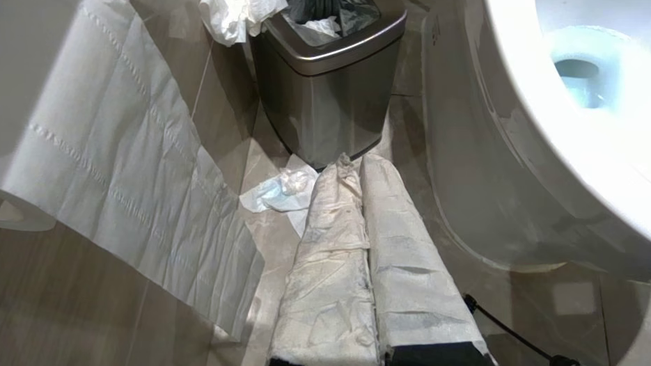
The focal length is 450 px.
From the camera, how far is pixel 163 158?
0.825 feet

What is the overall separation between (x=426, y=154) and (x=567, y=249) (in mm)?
416

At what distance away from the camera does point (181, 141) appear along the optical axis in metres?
0.271

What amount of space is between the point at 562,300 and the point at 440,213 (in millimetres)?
233

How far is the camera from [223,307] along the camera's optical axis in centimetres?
43.0

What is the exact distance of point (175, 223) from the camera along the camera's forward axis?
0.285 meters

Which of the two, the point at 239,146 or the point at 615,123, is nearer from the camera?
the point at 615,123

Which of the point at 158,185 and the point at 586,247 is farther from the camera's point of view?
the point at 586,247

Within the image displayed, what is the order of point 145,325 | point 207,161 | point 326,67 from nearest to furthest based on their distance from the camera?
point 207,161 < point 145,325 < point 326,67

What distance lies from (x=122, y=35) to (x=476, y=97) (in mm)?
373

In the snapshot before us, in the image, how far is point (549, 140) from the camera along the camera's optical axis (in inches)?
14.57

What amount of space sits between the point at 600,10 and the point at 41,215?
674 millimetres

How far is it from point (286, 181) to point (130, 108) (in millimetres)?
611

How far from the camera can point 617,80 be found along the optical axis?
0.617 meters

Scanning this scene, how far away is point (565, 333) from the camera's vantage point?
70.4cm

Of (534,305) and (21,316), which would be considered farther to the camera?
(534,305)

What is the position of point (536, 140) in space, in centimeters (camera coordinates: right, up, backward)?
(17.5, 3.5, -38.0)

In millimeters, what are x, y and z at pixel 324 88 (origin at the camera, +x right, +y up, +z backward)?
(0, 127, -622)

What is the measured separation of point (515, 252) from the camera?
63.3cm

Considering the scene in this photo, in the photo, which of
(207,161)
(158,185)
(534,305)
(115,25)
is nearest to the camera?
(115,25)

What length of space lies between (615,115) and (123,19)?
614 millimetres

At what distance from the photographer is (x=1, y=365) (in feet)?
0.902

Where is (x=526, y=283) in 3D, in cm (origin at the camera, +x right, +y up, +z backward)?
(32.8, -16.4, -74.0)
